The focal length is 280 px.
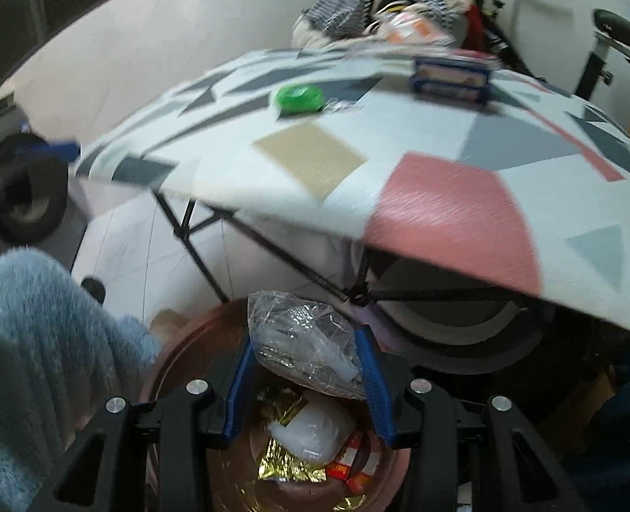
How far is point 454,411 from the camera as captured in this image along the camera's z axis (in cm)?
6.3

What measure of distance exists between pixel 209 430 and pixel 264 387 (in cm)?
36.9

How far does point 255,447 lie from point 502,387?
0.42 meters

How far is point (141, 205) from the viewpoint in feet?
3.69

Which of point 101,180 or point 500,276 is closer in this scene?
point 500,276

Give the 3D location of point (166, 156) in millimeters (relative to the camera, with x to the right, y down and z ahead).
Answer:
(-126, -86, 205)

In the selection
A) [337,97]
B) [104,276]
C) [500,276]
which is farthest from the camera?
[104,276]

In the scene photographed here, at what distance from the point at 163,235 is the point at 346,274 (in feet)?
2.53

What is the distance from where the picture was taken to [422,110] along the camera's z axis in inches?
7.68

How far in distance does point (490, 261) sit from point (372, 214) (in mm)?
57

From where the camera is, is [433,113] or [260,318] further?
[433,113]

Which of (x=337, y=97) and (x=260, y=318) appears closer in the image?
(x=260, y=318)

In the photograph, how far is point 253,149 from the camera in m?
0.18

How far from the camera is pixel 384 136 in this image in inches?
6.53

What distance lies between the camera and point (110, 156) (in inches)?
10.26

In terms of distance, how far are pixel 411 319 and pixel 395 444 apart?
1.117 ft

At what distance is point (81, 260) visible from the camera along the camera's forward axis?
94.0 centimetres

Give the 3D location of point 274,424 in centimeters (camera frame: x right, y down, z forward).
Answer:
(-5.9, 25.2, 36.1)

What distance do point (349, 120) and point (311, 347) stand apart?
0.16m

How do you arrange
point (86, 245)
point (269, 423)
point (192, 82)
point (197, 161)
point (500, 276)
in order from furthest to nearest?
point (86, 245) > point (192, 82) > point (269, 423) > point (197, 161) > point (500, 276)

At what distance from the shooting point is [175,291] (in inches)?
29.57

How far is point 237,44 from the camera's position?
0.89 meters

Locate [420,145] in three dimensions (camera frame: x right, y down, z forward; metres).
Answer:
(0.065, -0.069, 0.155)
